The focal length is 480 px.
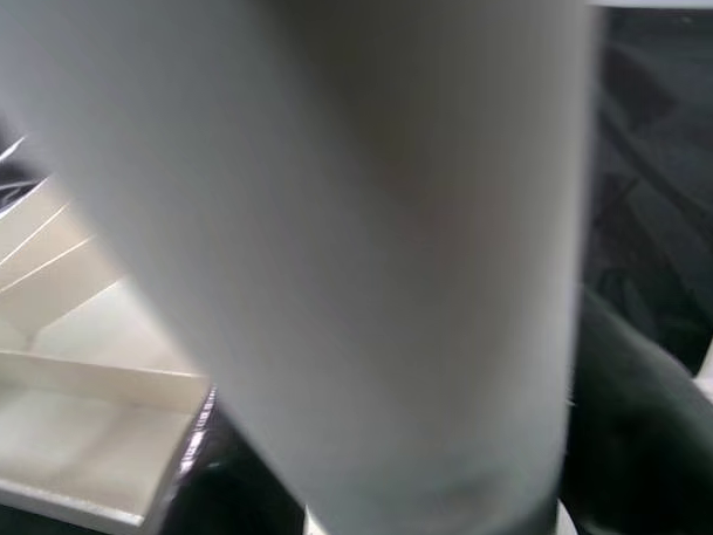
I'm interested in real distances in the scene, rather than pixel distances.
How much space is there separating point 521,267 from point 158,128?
4.2 centimetres

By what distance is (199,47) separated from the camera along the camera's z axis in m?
0.041

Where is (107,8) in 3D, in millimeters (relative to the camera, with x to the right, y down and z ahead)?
(-21, -22, 40)

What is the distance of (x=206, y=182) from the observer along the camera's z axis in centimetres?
4.7

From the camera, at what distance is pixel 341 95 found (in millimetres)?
43

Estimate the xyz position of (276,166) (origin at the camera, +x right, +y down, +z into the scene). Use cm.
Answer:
(-0.8, -1.0, 4.6)

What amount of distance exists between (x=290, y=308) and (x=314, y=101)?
22 millimetres

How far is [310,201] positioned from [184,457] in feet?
0.131

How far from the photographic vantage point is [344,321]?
0.053 metres

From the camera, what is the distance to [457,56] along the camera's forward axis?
4.3cm

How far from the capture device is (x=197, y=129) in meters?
0.045

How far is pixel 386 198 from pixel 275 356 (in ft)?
0.078

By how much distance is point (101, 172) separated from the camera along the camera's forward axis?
0.049 metres

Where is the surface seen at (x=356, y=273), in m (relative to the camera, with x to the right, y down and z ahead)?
(0.000, 0.001, 0.051)

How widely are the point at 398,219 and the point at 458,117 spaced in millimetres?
11

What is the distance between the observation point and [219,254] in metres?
0.051

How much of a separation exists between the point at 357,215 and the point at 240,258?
0.013m

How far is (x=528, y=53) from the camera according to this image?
46 mm
